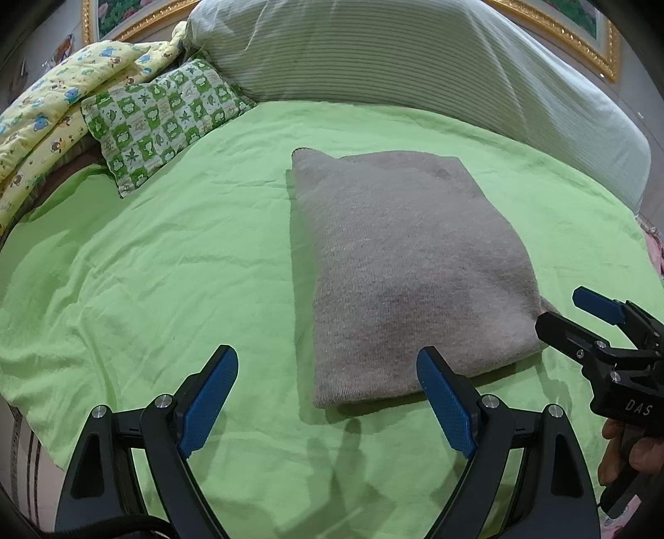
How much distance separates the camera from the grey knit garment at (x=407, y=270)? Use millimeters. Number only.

181

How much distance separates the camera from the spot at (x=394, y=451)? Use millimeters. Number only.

154

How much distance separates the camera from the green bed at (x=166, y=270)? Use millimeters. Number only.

259

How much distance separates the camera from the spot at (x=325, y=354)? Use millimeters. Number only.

169

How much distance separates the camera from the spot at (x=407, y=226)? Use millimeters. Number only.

206

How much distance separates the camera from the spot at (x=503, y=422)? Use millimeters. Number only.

61

